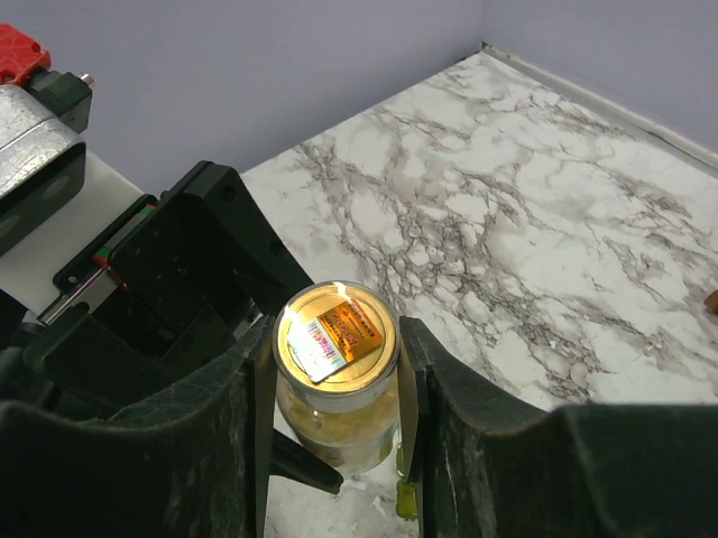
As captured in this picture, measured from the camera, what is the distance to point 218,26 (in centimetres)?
55.3

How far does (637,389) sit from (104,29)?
668 millimetres

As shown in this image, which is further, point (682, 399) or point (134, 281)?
point (682, 399)

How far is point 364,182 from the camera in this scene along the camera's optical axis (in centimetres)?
60.6

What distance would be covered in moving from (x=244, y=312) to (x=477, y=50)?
0.765m

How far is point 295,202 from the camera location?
0.604 m

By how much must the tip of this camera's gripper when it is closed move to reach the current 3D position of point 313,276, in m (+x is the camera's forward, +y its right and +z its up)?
(0.377, -0.050, 0.012)

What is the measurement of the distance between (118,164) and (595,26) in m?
0.677

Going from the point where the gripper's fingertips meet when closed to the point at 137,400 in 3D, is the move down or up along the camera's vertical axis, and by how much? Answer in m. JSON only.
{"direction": "down", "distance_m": 0.027}

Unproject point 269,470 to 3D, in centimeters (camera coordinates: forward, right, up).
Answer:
(10.4, -2.2, -4.7)

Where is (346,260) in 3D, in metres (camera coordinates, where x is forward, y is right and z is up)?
(0.532, -0.018, 0.013)

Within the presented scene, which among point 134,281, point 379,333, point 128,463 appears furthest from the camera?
point 134,281

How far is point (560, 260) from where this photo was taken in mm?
484

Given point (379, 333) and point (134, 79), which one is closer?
point (379, 333)

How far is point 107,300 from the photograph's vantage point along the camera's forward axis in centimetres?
16.6

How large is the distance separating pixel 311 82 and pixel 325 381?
0.633 m

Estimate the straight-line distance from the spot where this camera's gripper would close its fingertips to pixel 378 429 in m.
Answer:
0.039

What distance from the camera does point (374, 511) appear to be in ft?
1.216

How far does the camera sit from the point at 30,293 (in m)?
0.150

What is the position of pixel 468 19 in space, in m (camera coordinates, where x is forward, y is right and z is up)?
(0.750, 0.184, 0.431)

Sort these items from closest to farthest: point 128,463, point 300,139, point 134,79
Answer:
point 128,463 < point 134,79 < point 300,139

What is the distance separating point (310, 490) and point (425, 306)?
213 mm

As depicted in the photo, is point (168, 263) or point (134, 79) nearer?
point (168, 263)

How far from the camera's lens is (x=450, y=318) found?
46.4 centimetres

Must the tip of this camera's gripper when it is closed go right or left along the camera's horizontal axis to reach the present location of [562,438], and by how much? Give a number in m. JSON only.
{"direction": "right", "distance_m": 0.022}

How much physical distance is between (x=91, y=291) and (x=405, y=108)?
61.3 centimetres

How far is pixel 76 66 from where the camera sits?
0.504 meters
